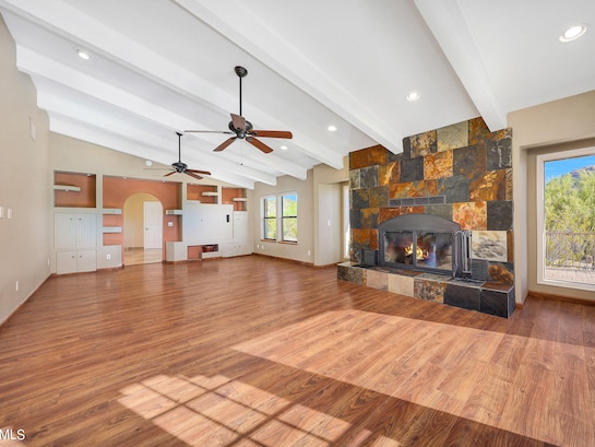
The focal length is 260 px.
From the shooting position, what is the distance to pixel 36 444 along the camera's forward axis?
1.44m

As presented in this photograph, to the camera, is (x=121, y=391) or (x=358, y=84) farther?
(x=358, y=84)

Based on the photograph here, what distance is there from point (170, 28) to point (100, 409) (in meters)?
3.39

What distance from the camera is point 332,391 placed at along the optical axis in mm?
1906

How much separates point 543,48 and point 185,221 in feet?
27.1

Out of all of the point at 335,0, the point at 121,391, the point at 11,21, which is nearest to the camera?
the point at 121,391

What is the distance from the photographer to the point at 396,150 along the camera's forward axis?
4829 millimetres

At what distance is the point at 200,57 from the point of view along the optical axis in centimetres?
313

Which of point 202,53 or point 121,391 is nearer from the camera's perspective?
point 121,391

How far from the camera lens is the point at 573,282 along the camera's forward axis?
12.6 ft

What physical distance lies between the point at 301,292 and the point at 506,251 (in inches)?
122

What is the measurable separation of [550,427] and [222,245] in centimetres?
829

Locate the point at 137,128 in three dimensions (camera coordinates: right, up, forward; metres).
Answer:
(-3.56, 2.11, 5.82)

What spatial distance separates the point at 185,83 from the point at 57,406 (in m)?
3.51

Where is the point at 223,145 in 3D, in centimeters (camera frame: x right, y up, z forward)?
(-115, 121, 409)

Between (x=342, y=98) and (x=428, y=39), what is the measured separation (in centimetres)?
123

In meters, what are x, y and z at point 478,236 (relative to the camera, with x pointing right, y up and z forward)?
(2.75, -0.20, 4.02)

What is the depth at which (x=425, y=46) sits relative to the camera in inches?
105

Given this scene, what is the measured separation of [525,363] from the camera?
227 centimetres

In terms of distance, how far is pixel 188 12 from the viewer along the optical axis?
251 centimetres

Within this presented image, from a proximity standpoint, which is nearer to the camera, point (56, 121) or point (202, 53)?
point (202, 53)

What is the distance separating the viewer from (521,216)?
3739 mm

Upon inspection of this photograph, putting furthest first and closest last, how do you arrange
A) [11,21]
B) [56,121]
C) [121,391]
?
1. [56,121]
2. [11,21]
3. [121,391]
